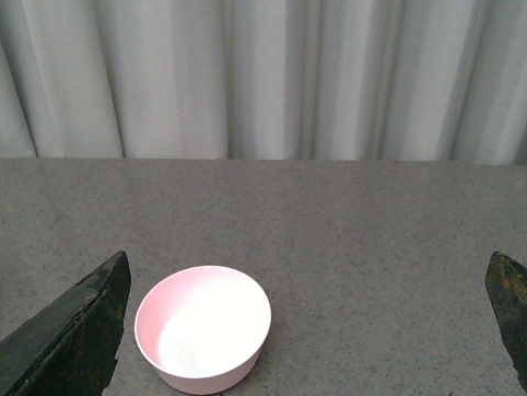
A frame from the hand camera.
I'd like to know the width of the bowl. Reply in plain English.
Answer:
Best guess: 11.9 centimetres.
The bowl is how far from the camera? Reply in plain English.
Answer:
Somewhere near 43.8 centimetres.
